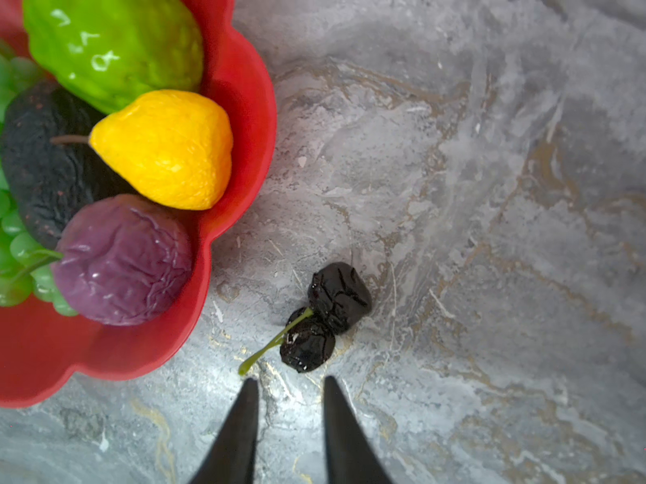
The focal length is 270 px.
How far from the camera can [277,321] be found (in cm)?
15.6

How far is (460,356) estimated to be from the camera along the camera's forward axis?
0.15 meters

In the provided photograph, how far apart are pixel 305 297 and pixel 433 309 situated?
68mm

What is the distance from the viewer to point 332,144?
156 mm

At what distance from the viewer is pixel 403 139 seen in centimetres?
15.3

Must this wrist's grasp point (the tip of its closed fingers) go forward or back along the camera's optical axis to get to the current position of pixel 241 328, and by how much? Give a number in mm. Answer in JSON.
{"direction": "forward", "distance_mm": 63}

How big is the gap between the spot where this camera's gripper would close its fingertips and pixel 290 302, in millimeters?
64

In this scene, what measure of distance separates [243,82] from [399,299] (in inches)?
5.00

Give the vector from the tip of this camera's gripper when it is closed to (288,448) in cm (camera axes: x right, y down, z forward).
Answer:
(-0.7, 6.0, 5.9)

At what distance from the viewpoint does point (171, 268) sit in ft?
0.39

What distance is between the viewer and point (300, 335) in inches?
5.27

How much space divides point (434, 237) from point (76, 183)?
184 millimetres

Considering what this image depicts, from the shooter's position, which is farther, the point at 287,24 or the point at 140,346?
the point at 287,24

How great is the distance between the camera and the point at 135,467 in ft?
0.53

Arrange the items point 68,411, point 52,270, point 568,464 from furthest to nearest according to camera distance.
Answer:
point 68,411 > point 568,464 > point 52,270

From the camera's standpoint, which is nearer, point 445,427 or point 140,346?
point 140,346

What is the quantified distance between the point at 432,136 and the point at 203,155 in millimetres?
118

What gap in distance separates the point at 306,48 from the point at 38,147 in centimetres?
14.8

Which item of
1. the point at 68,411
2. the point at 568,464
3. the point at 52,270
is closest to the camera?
the point at 52,270

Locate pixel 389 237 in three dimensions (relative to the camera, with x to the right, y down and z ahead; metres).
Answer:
(0.035, -0.002, 0.152)

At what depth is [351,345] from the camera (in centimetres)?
15.2

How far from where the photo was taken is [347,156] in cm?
15.5

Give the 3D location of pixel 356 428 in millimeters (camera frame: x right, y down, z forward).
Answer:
(8, 44, 71)

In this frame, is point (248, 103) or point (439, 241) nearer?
point (248, 103)

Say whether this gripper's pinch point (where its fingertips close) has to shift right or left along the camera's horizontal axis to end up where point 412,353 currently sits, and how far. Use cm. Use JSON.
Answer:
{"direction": "right", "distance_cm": 5.9}

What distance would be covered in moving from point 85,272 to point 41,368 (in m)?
0.07

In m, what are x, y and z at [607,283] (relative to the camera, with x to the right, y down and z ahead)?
(0.130, 0.018, 0.144)
